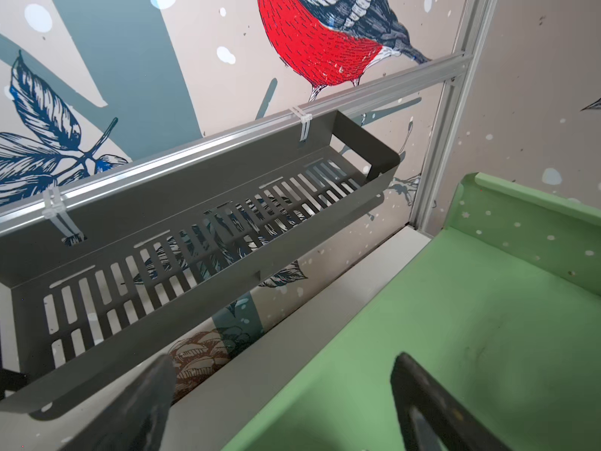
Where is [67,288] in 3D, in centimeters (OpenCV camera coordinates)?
(-21.7, 5.4, 22.2)

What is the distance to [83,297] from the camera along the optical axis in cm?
22.0

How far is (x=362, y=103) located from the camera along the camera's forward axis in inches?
15.42

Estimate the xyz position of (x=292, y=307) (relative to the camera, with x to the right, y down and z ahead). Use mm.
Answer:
(-23, 187, 626)

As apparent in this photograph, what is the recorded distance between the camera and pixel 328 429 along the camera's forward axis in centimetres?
20.9

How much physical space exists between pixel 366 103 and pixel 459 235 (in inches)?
8.78

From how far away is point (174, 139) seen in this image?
0.963ft

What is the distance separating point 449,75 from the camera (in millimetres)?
527

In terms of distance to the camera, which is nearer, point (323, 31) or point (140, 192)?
point (140, 192)

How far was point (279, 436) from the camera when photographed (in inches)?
8.10

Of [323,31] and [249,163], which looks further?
[323,31]

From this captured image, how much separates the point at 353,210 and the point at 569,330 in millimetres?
227

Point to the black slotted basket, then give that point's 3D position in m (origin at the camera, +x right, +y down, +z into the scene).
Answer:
(173, 250), at (-0.137, 0.025, 0.263)

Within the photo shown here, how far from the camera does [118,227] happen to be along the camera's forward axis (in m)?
0.25

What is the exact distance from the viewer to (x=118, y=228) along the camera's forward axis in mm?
247

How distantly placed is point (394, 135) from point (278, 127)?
14.07 inches

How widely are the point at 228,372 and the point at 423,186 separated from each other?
2.213 ft

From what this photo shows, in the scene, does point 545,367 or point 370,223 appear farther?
point 370,223
